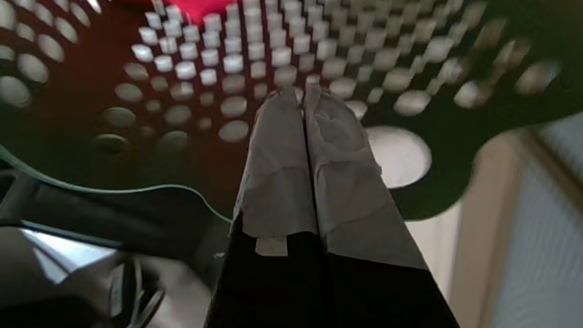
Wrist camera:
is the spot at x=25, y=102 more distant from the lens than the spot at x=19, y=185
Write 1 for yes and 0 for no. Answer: 0
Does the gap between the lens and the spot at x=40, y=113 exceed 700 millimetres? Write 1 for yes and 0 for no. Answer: 0
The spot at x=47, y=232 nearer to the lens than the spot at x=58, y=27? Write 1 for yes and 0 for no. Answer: 0
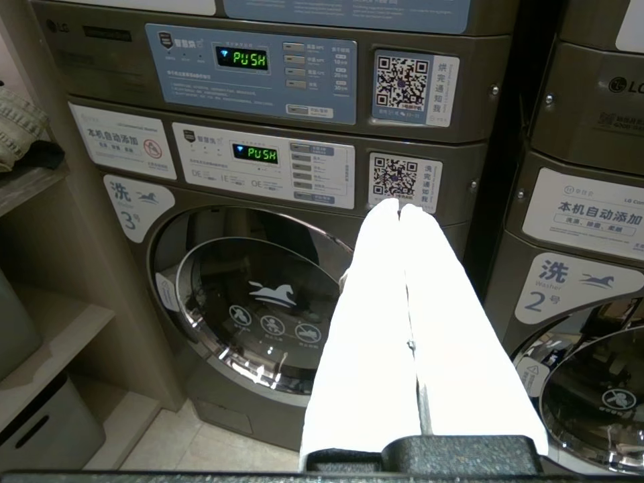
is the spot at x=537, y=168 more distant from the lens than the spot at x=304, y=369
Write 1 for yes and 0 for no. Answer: 0
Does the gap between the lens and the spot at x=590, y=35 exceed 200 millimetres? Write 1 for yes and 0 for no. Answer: 1
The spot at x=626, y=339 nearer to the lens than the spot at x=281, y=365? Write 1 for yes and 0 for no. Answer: 1
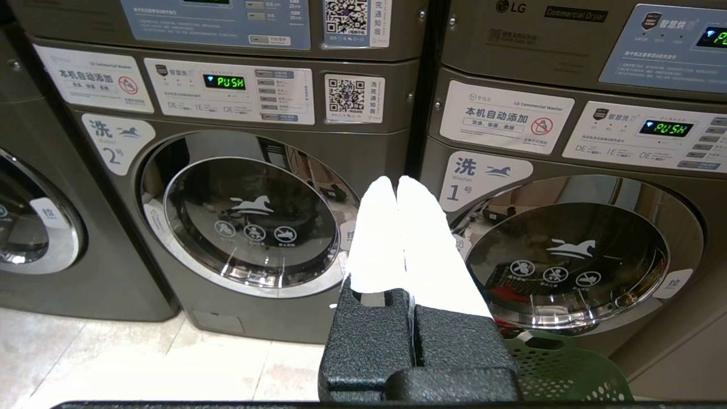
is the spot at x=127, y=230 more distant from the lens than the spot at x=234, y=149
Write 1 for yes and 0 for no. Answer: 1
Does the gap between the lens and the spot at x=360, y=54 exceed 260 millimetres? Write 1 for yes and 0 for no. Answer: 1
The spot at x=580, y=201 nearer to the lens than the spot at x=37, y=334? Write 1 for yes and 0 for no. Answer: 1
